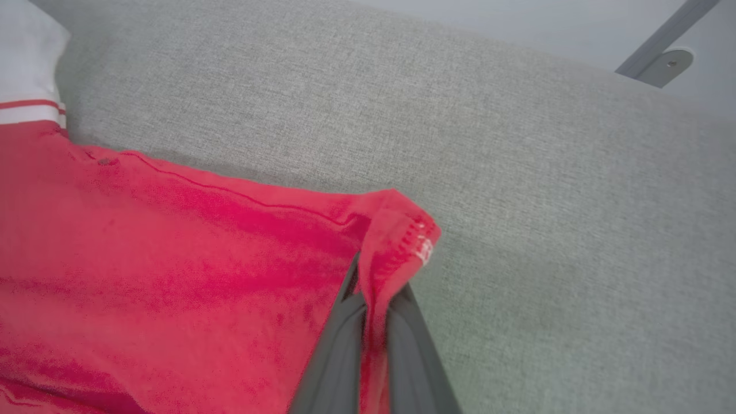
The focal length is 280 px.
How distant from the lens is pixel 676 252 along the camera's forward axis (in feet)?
0.610

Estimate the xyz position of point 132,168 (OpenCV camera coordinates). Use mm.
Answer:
(-144, -22, 168)

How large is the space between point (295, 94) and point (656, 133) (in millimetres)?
293

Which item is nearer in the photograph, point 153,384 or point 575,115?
point 153,384

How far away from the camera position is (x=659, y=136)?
0.220m

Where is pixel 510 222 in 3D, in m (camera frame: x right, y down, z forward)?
(0.095, 0.012, 0.186)

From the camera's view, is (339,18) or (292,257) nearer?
(292,257)

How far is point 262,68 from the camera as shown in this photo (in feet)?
0.717

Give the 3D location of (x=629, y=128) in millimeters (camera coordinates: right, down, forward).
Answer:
(211, -61, 219)

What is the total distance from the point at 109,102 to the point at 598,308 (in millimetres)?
371

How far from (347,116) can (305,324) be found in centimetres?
14.1

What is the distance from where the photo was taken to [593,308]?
171 mm

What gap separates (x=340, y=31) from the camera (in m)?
0.235

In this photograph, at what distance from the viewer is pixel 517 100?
0.219 meters

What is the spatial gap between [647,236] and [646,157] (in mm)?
68

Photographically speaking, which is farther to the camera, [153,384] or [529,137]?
[529,137]

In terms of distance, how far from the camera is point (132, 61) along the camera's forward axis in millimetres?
220

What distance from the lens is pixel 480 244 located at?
7.08 inches

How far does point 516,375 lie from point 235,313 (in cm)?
16.0

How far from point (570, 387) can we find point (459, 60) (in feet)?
0.787

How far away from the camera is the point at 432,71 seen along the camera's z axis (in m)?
0.224
